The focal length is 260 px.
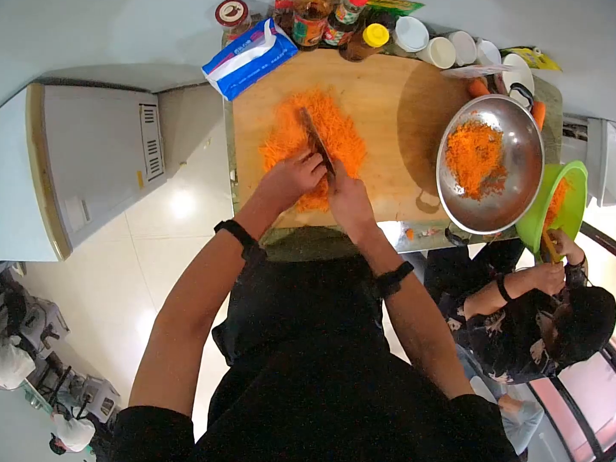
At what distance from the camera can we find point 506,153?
574 mm

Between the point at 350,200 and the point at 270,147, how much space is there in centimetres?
20.3

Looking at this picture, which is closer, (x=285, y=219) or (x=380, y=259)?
(x=380, y=259)

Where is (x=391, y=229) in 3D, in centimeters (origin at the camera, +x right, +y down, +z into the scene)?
(22.0, -0.2, 67.3)

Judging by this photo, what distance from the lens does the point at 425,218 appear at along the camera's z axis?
674mm

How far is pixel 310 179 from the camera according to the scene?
466 millimetres

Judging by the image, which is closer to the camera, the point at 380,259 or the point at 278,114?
the point at 380,259

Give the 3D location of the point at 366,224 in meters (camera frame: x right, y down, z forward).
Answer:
(0.104, -0.011, 0.462)

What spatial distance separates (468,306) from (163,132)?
1551mm

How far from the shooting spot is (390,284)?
418 mm

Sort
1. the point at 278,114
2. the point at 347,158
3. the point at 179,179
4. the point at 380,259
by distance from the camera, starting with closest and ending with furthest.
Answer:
1. the point at 380,259
2. the point at 278,114
3. the point at 347,158
4. the point at 179,179

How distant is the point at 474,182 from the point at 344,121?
0.408 meters

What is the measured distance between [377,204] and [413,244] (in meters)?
0.170

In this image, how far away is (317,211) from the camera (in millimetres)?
621

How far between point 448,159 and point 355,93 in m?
0.299

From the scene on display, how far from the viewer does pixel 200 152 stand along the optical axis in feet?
4.075

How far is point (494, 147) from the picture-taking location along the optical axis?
0.575 metres

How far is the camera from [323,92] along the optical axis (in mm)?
500

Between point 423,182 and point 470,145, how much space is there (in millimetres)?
171

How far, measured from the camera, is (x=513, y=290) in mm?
610

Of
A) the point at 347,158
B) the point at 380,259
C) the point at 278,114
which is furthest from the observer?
the point at 347,158

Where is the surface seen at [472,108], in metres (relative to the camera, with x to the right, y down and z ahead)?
(0.429, -0.308, 0.525)
